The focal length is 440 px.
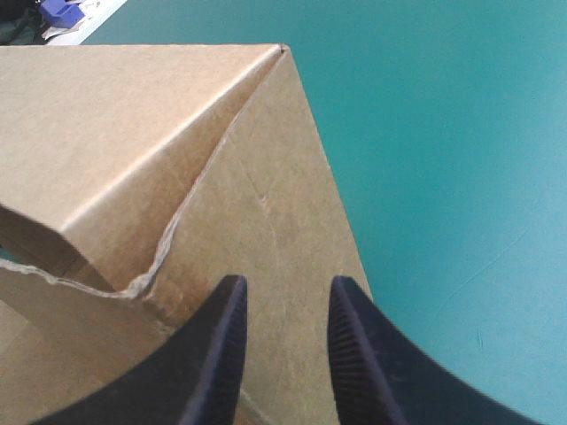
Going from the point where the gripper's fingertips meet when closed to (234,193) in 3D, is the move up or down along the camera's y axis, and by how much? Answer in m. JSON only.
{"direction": "up", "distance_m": 0.032}

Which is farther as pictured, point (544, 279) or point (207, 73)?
point (544, 279)

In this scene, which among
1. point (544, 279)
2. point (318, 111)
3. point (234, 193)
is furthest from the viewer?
point (318, 111)

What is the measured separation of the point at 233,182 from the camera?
0.451ft

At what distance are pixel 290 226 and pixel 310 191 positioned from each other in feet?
0.063

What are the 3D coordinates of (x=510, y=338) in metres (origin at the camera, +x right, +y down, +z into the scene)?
(0.119, 0.076, 0.230)

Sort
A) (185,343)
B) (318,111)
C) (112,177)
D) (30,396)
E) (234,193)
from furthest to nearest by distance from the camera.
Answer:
(318,111), (30,396), (234,193), (112,177), (185,343)

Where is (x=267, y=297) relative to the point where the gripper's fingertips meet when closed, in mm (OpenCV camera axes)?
(-7, 6, 36)

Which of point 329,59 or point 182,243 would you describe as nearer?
point 182,243

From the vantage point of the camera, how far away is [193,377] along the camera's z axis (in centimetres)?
7.2

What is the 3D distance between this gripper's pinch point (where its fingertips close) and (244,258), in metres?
0.028

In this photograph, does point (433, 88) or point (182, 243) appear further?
point (433, 88)

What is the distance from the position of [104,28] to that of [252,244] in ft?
2.289

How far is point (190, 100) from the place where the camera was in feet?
0.441

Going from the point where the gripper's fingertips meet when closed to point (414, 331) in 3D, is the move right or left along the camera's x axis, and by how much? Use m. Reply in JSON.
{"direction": "right", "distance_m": 0.073}

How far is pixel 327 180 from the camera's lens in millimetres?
193

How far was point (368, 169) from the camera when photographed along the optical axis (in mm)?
336

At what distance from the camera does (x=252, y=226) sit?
14.7 centimetres

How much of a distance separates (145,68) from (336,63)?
0.987 ft

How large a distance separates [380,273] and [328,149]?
125mm

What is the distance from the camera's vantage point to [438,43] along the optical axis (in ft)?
1.282

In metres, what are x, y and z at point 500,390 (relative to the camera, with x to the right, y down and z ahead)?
(0.107, 0.097, 0.217)

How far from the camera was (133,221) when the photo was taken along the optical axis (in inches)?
4.53

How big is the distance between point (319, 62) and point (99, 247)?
1.231ft

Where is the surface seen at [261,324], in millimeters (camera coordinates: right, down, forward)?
(-7, 47, 155)

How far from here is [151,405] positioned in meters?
0.063
